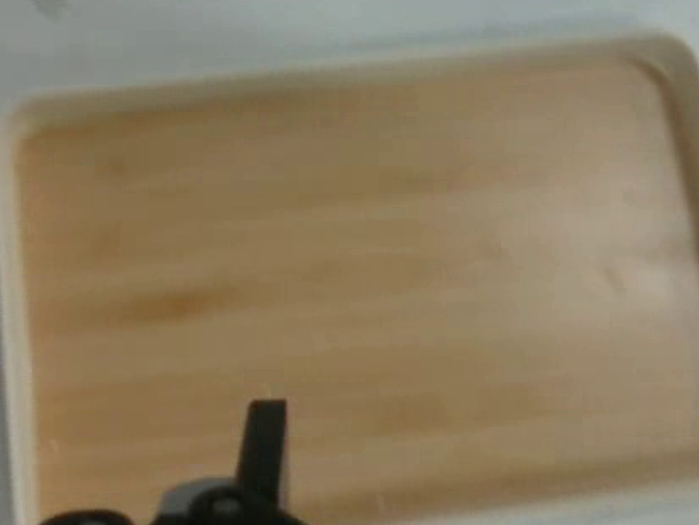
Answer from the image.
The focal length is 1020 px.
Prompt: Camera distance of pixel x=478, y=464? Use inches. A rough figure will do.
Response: 16

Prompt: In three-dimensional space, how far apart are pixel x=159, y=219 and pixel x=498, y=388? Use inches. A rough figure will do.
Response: 6

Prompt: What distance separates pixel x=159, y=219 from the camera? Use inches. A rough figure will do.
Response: 17

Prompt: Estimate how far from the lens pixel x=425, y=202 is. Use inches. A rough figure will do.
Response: 17

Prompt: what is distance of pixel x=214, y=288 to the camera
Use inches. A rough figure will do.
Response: 17

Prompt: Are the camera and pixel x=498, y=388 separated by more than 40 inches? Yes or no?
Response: no

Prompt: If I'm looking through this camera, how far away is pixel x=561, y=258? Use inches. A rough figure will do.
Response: 17

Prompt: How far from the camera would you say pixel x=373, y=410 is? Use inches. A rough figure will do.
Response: 16

